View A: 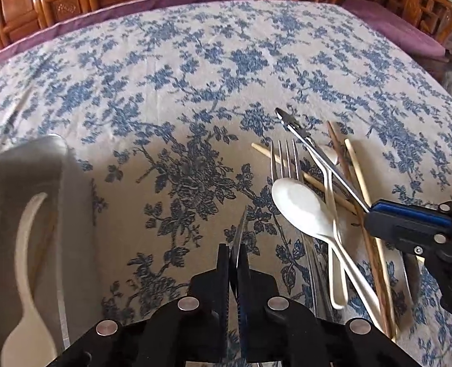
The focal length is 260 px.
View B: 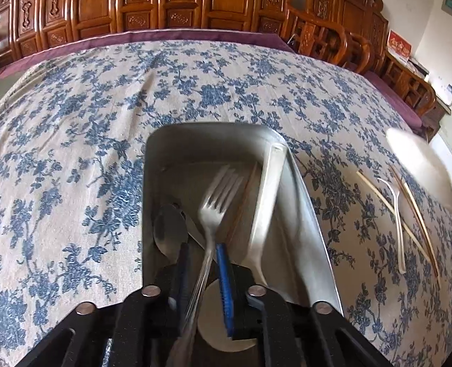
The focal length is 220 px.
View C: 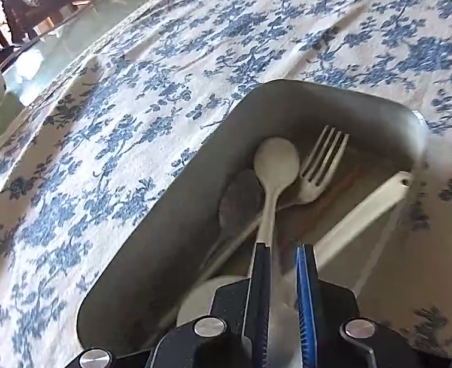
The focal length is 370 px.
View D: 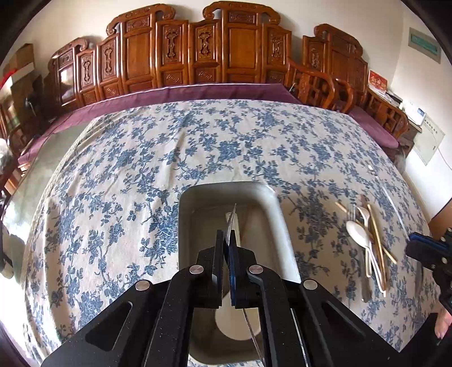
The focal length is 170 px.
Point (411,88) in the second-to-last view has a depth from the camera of 26.9 cm.
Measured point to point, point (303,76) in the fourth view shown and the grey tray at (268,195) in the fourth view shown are 95.5 cm apart.
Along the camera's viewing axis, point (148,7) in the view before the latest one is 57.4 cm out.
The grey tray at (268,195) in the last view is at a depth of 22.7 cm.
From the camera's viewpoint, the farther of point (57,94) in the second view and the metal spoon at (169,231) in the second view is point (57,94) in the second view.
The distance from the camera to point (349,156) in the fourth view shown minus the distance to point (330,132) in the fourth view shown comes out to -6.5 cm.
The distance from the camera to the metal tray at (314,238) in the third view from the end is 14.8 cm.
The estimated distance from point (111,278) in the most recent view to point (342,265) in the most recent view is 34.1 cm.
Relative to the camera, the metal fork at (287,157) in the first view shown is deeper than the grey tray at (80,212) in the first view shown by 6.3 cm.
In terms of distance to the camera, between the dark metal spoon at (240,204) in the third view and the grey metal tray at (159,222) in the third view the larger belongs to the dark metal spoon.
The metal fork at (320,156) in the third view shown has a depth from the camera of 23.9 cm.
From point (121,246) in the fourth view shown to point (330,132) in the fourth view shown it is 58.8 cm.
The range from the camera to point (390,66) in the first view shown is 34.5 cm.
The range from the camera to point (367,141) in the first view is 24.1 cm.
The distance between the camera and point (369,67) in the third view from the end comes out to 62.8 cm.
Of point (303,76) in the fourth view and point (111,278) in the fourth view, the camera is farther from point (303,76) in the fourth view.
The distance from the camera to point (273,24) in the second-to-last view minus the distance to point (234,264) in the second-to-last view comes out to 17.3 cm.
